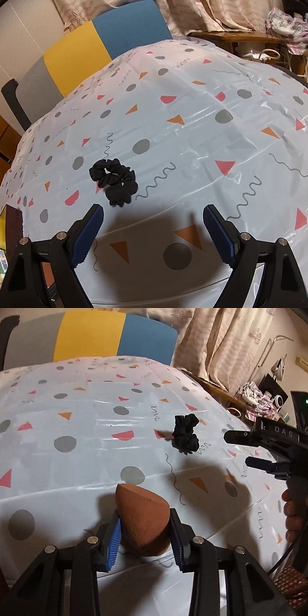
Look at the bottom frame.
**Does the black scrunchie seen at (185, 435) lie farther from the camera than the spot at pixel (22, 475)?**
yes

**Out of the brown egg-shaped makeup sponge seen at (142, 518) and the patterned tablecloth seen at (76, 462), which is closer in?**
the brown egg-shaped makeup sponge

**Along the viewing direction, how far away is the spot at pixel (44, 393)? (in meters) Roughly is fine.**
approx. 0.24 m

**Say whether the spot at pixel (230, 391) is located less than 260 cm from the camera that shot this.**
yes

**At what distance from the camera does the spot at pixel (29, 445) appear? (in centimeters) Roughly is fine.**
approx. 14 cm

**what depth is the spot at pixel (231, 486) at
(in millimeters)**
approx. 225 mm

